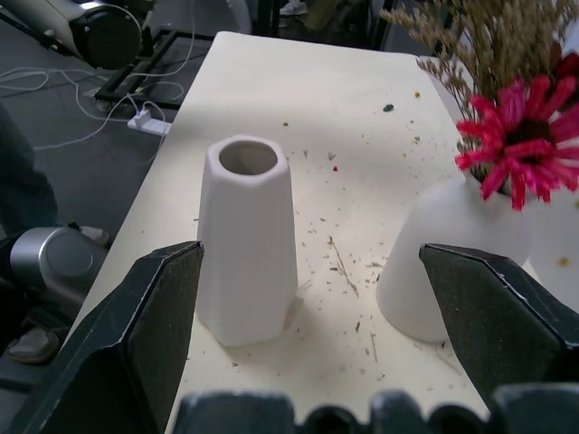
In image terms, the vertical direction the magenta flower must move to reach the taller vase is down.
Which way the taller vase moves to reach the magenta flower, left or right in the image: right.
